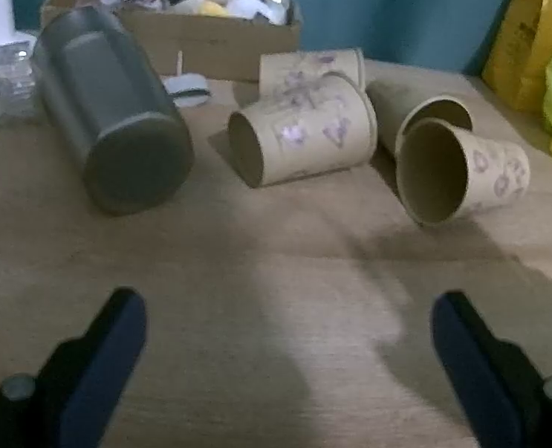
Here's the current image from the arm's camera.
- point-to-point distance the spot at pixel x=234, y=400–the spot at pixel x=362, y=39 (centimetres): 49.5
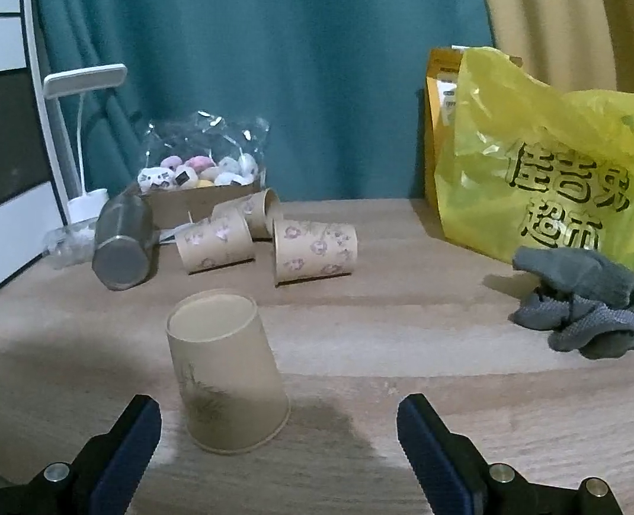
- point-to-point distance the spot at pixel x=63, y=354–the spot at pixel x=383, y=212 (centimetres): 48.9
